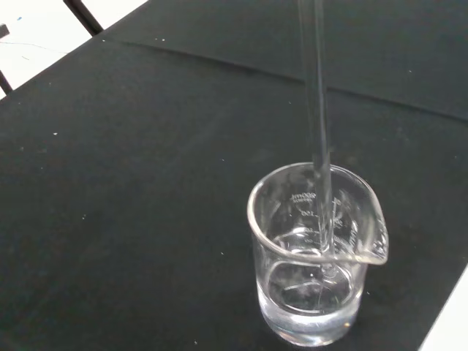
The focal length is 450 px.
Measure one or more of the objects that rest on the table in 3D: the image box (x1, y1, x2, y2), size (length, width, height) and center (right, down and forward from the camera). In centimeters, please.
clear glass beaker: [247, 163, 388, 346], [6.5, 6.4, 9.8], [4.5, 5.0, 26.3] cm

